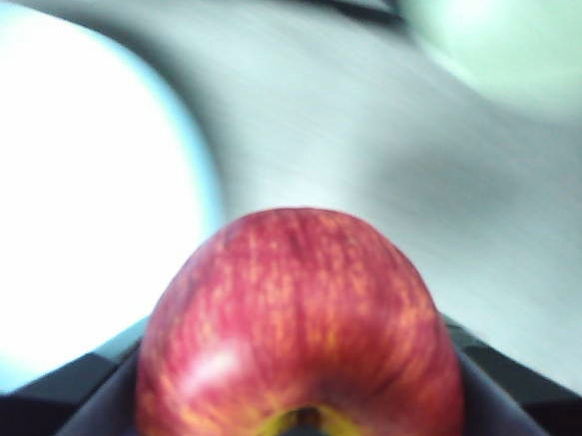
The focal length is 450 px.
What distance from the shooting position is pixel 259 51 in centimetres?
22.3

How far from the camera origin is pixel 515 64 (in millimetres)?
199

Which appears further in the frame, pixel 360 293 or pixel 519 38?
pixel 519 38

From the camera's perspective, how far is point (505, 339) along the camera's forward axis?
0.677 feet

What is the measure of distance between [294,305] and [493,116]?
167 mm

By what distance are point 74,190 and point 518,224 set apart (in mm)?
222

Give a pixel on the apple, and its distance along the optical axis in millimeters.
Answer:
(297, 335), 74 millimeters

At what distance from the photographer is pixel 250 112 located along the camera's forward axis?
0.740ft

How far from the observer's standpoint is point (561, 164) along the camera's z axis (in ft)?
0.649

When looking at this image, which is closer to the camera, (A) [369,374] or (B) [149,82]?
(A) [369,374]

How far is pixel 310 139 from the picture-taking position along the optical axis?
22.0cm

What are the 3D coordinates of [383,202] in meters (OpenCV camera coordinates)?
(0.044, -0.008, 0.215)

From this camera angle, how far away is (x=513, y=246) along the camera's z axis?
20.4 cm

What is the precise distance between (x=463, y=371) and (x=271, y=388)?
0.042 meters

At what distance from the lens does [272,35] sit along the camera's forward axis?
22.1 centimetres

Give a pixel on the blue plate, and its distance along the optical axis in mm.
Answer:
[69,186], 244 mm

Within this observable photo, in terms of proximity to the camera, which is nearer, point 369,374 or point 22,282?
point 369,374

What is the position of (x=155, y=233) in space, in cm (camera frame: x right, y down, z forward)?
(-7.0, 0.8, 23.3)
